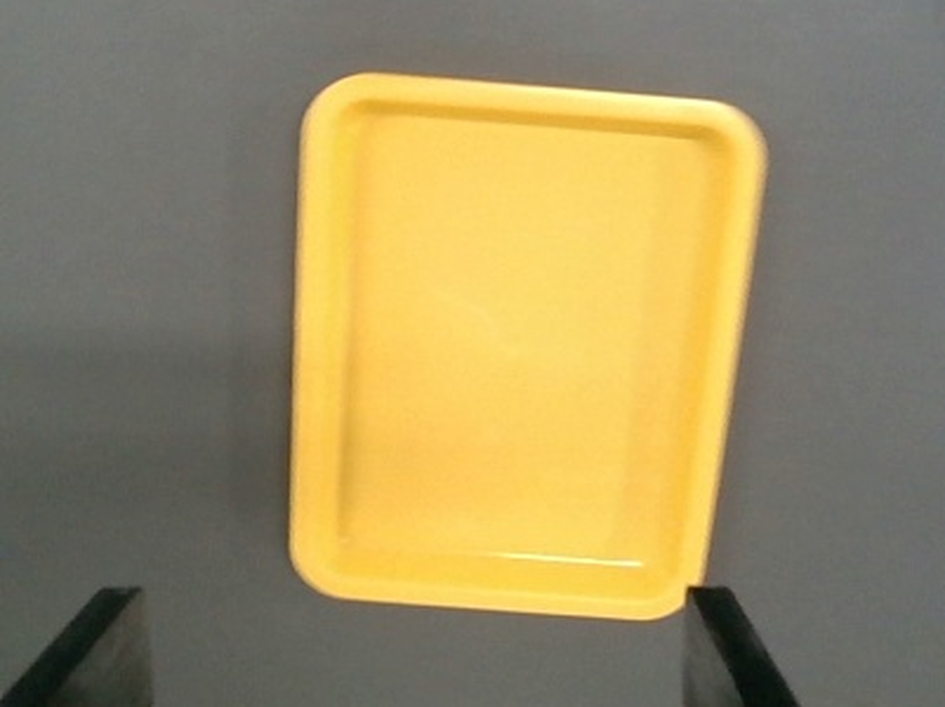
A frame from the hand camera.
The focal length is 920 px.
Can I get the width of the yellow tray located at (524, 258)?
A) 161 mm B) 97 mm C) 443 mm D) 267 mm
D
